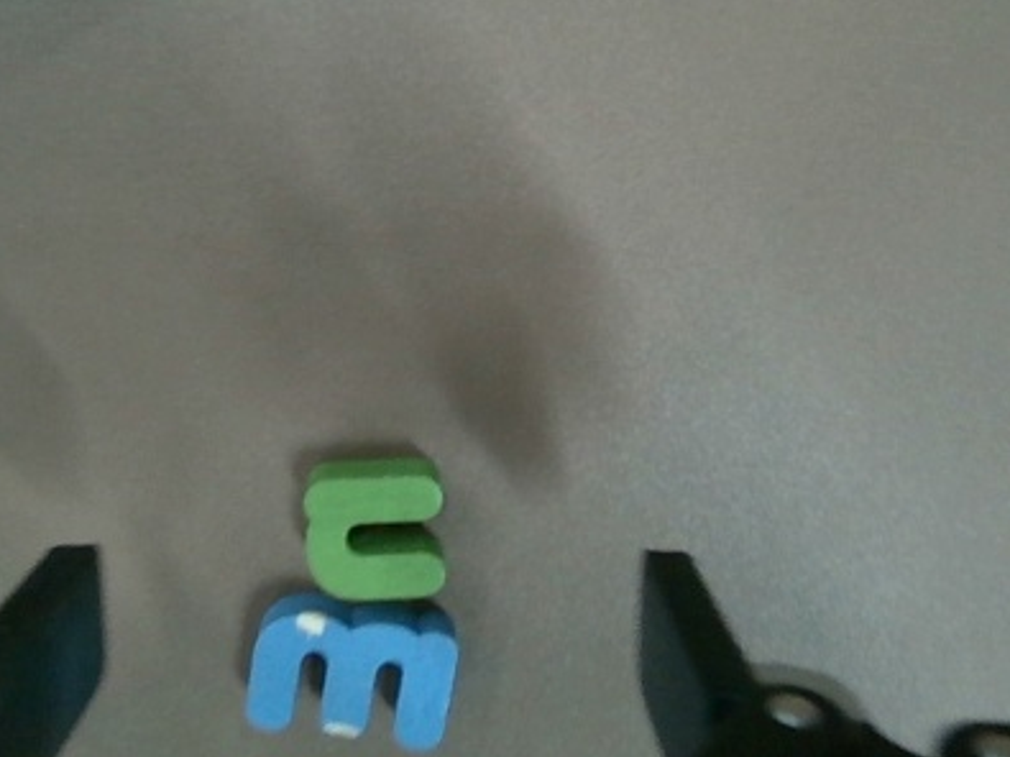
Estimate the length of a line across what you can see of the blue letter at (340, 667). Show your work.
Actual size ≈ 3.6 cm
Opposite edges: (255, 656), (452, 682)
Size in pixels = √((452 - 255)² + (682 - 656)²) = 199 px
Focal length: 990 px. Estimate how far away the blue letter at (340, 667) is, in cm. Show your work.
Depth = focal length × actual size / size in pixels = 990 × 3.6 / 199 = 17.9 cm
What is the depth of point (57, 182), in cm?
16.9
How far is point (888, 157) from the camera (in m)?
0.17
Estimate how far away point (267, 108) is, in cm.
16.8
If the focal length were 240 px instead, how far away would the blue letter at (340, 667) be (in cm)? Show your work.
Depth = focal length × actual size / size in pixels = 240 × 3.6 / 199 = 4.3 cm
